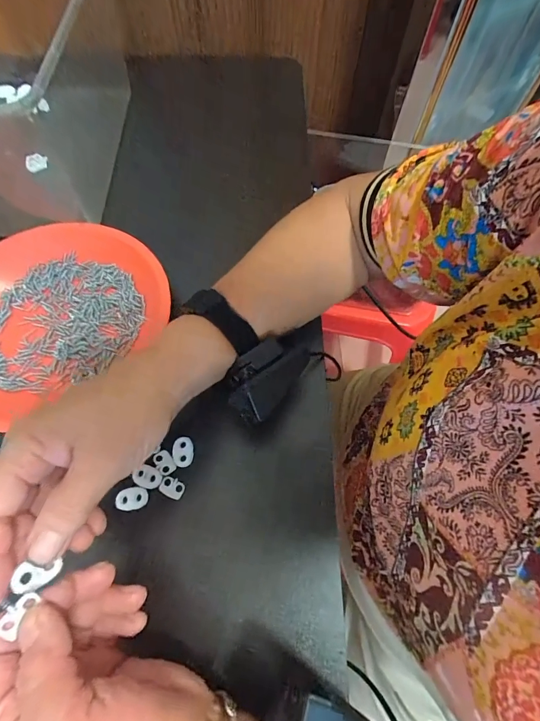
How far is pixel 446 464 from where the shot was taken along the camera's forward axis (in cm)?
22.4

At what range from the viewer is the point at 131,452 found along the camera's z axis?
207 mm

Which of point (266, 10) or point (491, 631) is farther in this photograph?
point (266, 10)

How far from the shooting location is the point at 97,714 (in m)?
0.150

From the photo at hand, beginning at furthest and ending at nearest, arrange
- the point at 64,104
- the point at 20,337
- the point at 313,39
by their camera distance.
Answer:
the point at 313,39, the point at 64,104, the point at 20,337

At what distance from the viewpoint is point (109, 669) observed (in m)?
0.212

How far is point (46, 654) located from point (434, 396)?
0.241 meters

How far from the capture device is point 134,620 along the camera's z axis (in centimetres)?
21.6

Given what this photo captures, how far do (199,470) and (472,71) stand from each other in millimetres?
839

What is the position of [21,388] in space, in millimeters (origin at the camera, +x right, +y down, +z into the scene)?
(-205, 23, 308)

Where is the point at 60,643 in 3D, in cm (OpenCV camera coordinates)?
(-9.1, 12.2, 16.7)

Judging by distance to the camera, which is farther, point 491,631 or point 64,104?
point 64,104

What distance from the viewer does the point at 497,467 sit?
0.199 metres

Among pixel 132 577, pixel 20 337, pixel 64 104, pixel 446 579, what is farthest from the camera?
pixel 64 104

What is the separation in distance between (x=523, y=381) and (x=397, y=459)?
115 mm

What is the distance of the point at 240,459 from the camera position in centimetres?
34.9

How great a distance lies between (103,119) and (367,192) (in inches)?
16.86

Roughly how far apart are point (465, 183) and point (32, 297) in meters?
0.364

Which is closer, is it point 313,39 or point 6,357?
point 6,357

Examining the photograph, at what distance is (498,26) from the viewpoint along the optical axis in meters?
0.579

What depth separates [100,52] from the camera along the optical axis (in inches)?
16.54

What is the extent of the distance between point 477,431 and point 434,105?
2.521ft

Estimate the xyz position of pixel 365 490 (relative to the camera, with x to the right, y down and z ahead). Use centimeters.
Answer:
(9.3, 12.4, 35.4)
